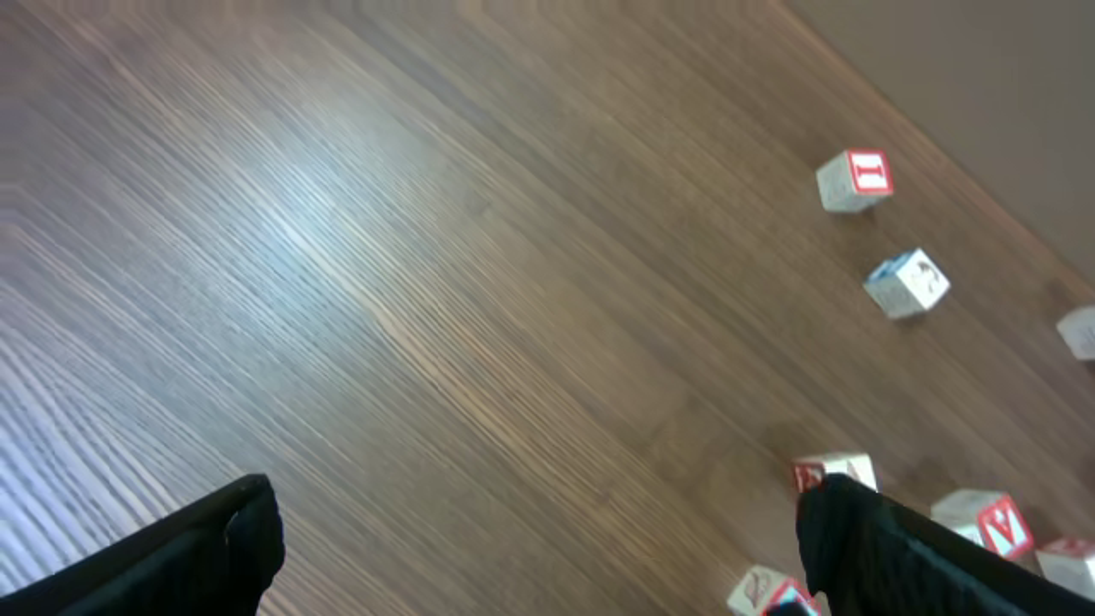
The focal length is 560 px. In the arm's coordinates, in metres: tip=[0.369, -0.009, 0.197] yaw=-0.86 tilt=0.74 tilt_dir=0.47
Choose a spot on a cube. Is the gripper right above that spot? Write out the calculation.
Cube: at (852, 177)
Going straight down, the gripper lands at: (462, 471)
Offset right in the image: about 0.237 m
Offset up in the image: about 0.184 m
Image right, in the arm's axes = (cos(yaw), sin(yaw)) = (cos(-0.86), sin(-0.86)) = (0.652, -0.758)
Image up, in the arm's axes = (-sin(yaw), cos(yaw)) = (0.758, 0.652)
Move = offset right * image right + offset up * image up = 0.237 * (0.652, -0.758) + 0.184 * (0.758, 0.652) = (0.294, -0.060) m
Goal = tip + move = (0.369, -0.009) + (0.294, -0.060) = (0.663, -0.069) m
Distance to move = sqrt(0.294^2 + (-0.060)^2) = 0.300 m
Lined up (within 0.02 m)? 0.300 >= 0.02, so no
